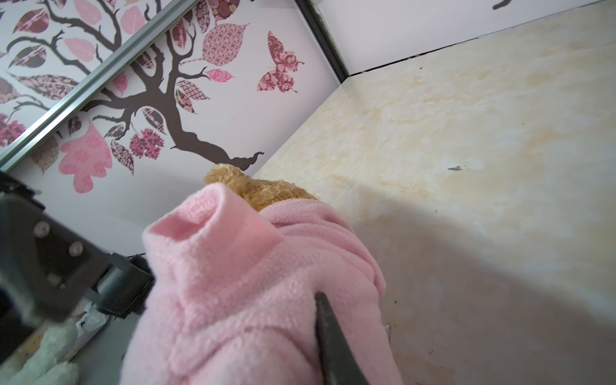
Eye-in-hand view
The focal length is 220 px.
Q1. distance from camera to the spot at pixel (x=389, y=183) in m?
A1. 0.302 m

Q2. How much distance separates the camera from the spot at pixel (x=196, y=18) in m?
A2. 0.609 m

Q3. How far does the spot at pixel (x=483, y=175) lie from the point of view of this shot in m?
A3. 0.225 m

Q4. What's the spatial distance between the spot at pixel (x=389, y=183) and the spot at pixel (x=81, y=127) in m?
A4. 0.754 m

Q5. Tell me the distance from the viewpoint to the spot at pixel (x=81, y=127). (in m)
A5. 0.564 m

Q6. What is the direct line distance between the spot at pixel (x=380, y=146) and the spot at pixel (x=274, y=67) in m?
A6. 0.512 m

